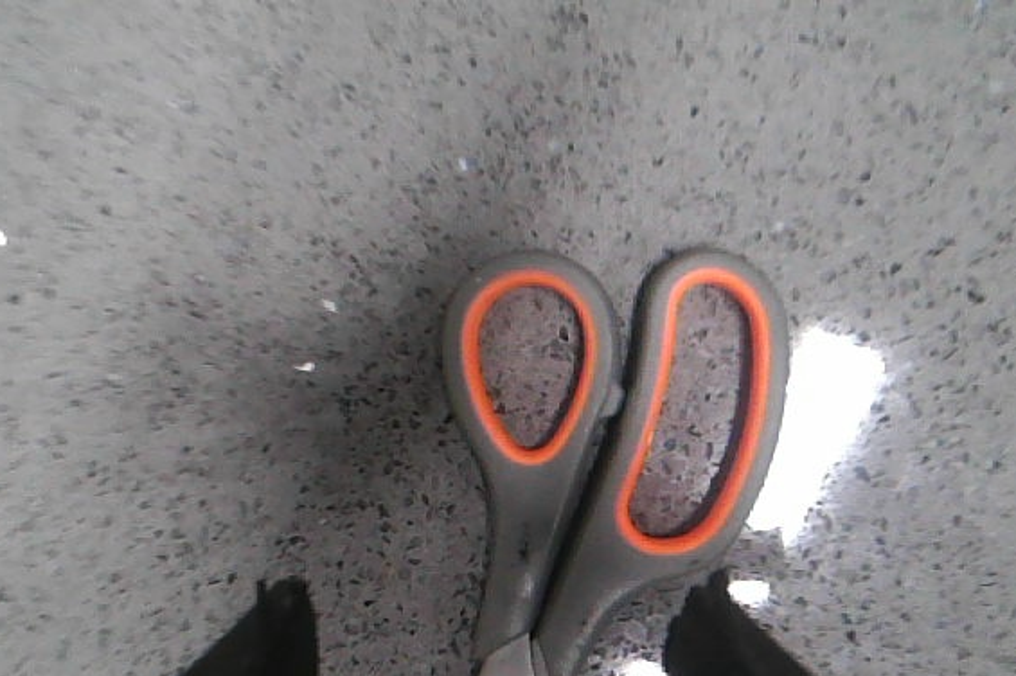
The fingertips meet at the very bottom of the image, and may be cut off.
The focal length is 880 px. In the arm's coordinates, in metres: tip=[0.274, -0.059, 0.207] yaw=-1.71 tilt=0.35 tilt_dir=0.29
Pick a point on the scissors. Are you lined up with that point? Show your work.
Scissors: pixel (614, 423)
Spot straight below the gripper: (540, 529)
Gap right in the picture ≈ 0.016 m
Gap up in the picture ≈ 0.024 m
Picture right, in the arm's axes = (cos(yaw), sin(yaw)) = (cos(-1.71), sin(-1.71)) = (-0.139, -0.990)
Picture up, in the arm's axes = (-sin(yaw), cos(yaw)) = (0.990, -0.139)
Move = gap right · picture right + gap up · picture up = 0.016 · (-0.139, -0.990) + 0.024 · (0.990, -0.139) = (0.022, -0.019) m
Target = tip + move = (0.274, -0.059) + (0.022, -0.019) = (0.296, -0.078) m
Distance to move = √(0.022² + (-0.019)²) = 0.029 m
Lined up (within 0.02 m)? 0.029 ≥ 0.02, so no
